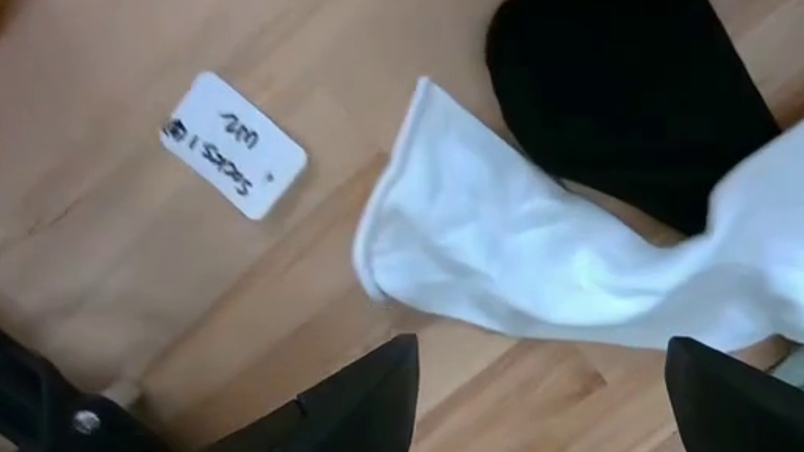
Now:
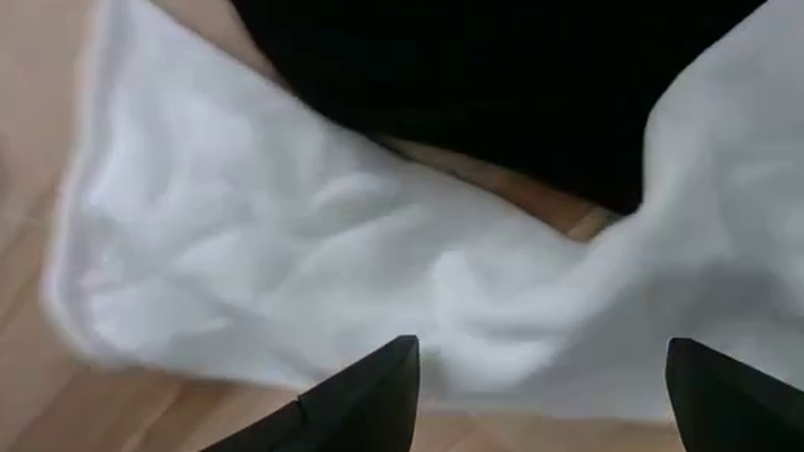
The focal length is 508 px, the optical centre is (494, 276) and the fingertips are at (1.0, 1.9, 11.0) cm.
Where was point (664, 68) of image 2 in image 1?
[725, 156]
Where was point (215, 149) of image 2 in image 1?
[467, 175]
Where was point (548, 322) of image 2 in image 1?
[642, 291]
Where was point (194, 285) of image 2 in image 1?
[437, 253]
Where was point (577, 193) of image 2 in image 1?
[666, 222]
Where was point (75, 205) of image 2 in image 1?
[380, 201]
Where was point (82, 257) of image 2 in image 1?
[375, 232]
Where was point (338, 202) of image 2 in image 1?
[531, 213]
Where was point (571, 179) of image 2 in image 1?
[661, 214]
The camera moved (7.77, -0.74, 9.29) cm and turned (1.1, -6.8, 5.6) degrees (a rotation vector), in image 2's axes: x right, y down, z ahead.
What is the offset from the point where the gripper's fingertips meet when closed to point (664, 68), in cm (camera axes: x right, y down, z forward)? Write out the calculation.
In image 1: (725, 156)
Lens distortion: small
Without the rotation = (725, 156) rotated by (-1.1, 6.8, -5.6) degrees = (787, 133)
Shift in x = 787 − 664 = 123 px
Pixels from centre = 787 − 494 = 293 px
Depth = (focal length × move right − pixels from centre × move ahead) ÷ shift = (508 × 7.77 − 293 × 9.29) ÷ 123 = (3947.16 − 2721.97) ÷ 123 = 1225.19 ÷ 123 = 10.0 cm
Right of the camera = (x − centre x) × depth ÷ focal length = (664 − 494) × 10.0 ÷ 508 = 3.3 cm
Down from the camera = (y − centre y) × depth ÷ focal length = (68 − 276) × 10.0 ÷ 508 = -4.1 cm
Offset = (right, down, depth) − fingertips = (3.3, -4.1, 10.0) − (1.0, 1.9, 11.0) = (2.3, -6.0, -1.0) cm
Between the fingers? no
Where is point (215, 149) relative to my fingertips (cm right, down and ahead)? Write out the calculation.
In image 1: (467, 175)
Lens distortion: small
Without the rotation = (467, 175) rotated by (-1.1, 6.8, -5.6) degrees = (518, 185)
Shift in x = 518 − 215 = 303 px
Pixels from centre = 518 − 494 = 24 px
Depth = (focal length × move right − pixels from centre × move ahead) ÷ shift = (508 × 7.77 − 24 × 9.29) ÷ 303 = (3947.16 − 222.96) ÷ 303 = 3724.2 ÷ 303 = 12.3 cm
Right of the camera = (x − centre x) × depth ÷ focal length = (215 − 494) × 12.3 ÷ 508 = -6.8 cm
Down from the camera = (y − centre y) × depth ÷ focal length = (149 − 276) × 12.3 ÷ 508 = -3.1 cm
Offset = (right, down, depth) − fingertips = (-6.8, -3.1, 12.3) − (1.0, 1.9, 11.0) = (-7.8, -5.0, 1.3) cm
Between the fingers? no
